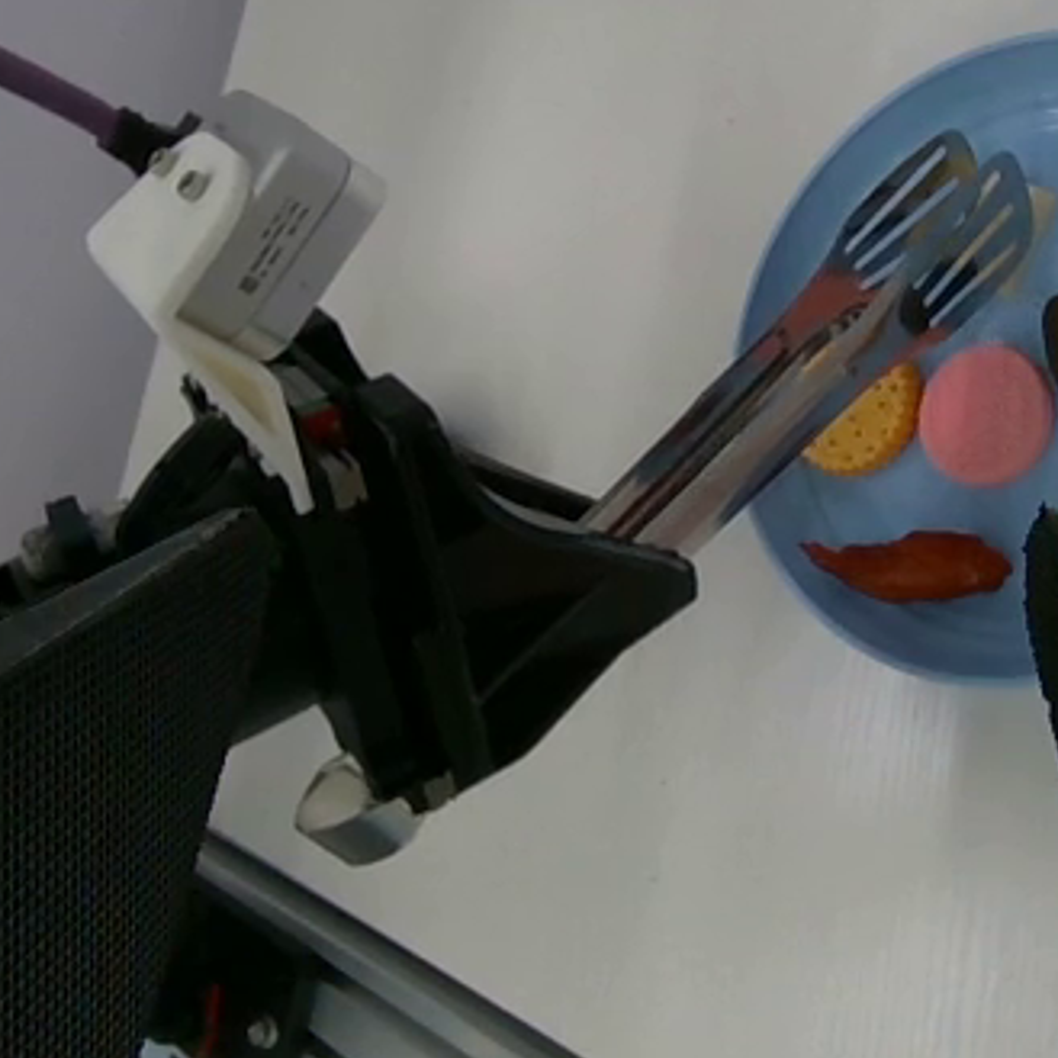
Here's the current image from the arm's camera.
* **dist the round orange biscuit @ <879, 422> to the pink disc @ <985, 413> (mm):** 36
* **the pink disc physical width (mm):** 42
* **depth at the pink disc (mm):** 387
